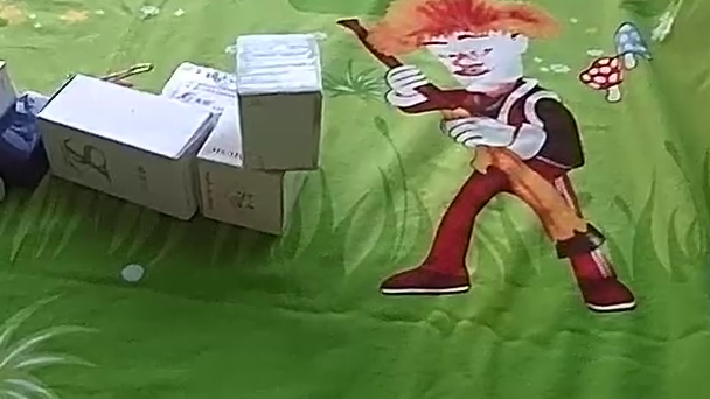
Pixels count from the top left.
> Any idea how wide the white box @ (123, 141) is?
It's about 0.051 m across.
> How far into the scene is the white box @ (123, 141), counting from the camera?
It's about 0.313 m away.
